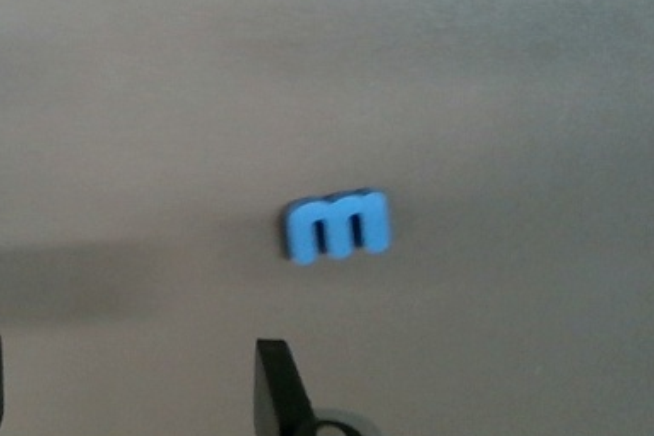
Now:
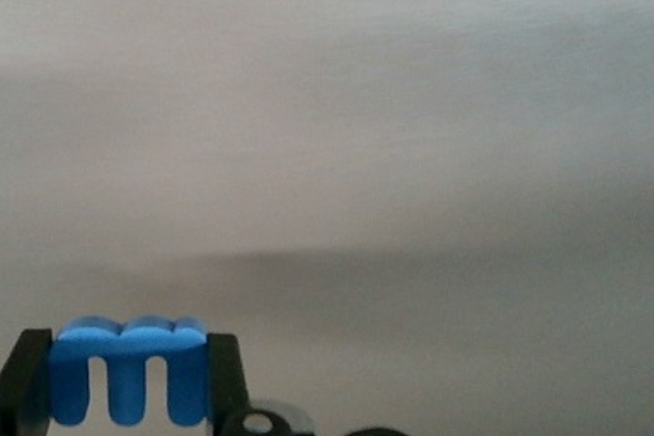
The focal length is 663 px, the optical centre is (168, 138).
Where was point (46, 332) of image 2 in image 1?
on the gripper
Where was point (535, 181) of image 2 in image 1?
[539, 69]
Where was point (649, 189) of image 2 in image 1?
[633, 77]
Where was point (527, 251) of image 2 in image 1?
[529, 131]
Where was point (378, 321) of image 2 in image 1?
[400, 194]
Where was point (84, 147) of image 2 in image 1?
[142, 34]
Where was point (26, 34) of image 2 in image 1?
out of view
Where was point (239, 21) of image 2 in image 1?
out of view
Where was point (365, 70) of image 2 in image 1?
out of view
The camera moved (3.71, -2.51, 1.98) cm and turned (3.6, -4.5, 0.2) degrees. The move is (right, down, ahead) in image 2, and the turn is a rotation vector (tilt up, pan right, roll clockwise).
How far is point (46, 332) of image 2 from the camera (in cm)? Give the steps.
In image 1: it moves with the camera, so can't triangulate
Depth by eye ≈ 15.7 cm
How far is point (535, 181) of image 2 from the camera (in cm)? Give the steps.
In image 1: (539, 69)
Lens distortion: small
With the camera's turn undone = (539, 69) rotated by (-3.6, 4.5, -0.2) degrees = (608, 107)
Parallax in y = 107 - 181 = -74 px
Pixels from centre = 107 - 138 = -31 px
Depth = (focal length × move down - pixels from centre × move ahead) / parallax = (663 × (-2.51) - (-31) × 1.98) / (-74) = (-1664.13 - (-61.38)) / (-74) = -1602.75 / (-74) = 21.7 cm
